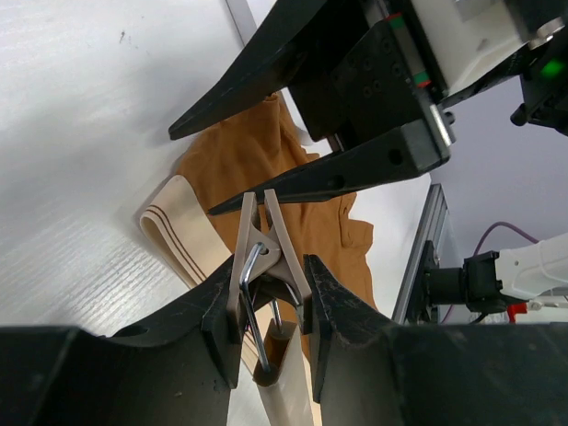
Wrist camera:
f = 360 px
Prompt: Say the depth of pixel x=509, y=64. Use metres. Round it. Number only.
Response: 0.19

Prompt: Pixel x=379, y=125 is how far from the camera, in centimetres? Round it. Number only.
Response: 16

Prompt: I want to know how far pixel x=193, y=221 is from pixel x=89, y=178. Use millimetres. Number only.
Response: 69

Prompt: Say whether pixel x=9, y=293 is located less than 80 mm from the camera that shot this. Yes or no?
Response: no

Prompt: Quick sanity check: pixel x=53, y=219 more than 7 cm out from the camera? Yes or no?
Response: yes

